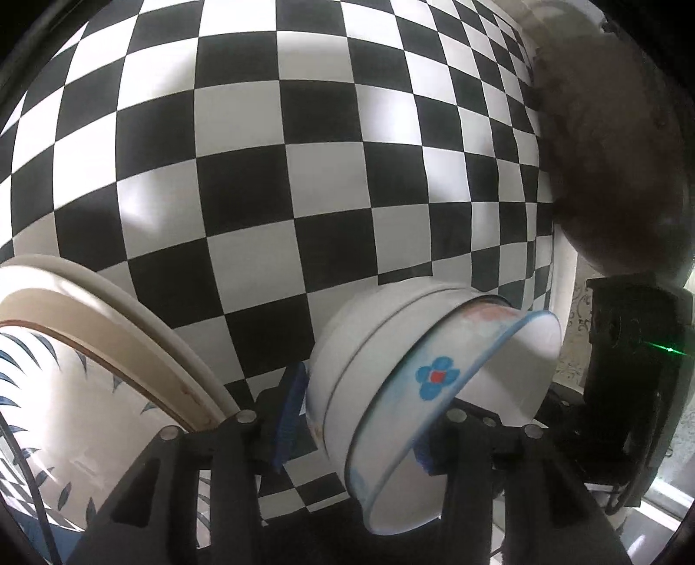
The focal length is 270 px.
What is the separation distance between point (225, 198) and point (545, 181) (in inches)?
13.11

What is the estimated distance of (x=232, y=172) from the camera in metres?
0.12

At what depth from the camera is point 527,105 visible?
0.20 meters

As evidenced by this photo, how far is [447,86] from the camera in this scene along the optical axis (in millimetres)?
155

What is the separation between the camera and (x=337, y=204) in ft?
0.47

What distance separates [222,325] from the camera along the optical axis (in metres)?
0.13

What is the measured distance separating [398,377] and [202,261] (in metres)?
0.11

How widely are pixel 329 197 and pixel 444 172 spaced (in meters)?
0.09

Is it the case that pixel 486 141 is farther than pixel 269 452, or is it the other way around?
pixel 486 141

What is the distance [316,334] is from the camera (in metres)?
0.16

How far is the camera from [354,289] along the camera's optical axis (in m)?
0.16

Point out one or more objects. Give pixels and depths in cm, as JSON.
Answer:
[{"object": "checkered tabletop", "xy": [304, 174], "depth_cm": 13.2}]

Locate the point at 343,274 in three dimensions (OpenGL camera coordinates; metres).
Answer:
(-0.005, 0.012, -0.158)

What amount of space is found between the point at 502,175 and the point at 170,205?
261 mm

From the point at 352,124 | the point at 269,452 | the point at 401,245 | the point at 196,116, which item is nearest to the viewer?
the point at 269,452

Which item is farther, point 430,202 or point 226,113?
point 430,202

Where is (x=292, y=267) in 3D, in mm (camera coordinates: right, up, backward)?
(-32, 15, -143)

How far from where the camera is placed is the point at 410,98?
14.5cm
